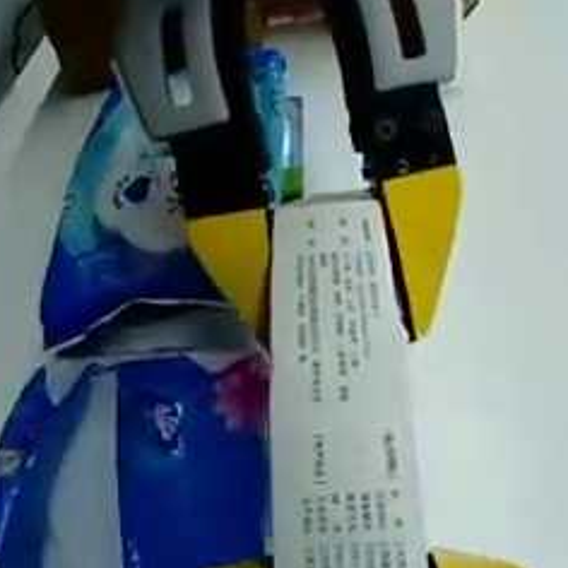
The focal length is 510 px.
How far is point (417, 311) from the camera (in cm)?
13.6
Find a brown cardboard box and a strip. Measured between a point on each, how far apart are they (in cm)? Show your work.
Brown cardboard box: pixel (87, 8), depth: about 25.6 cm
Strip: pixel (347, 465), depth: about 9.5 cm
Offset in the image plane: about 30.4 cm
Depth offset = 25.6 - 9.5 = 16.1 cm
Distance = sqrt(offset in the image plane^2 + depth offset^2) = sqrt(30.4^2 + 16.1^2) = 34.4 cm
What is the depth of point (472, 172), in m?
0.258
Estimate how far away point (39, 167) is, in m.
0.276
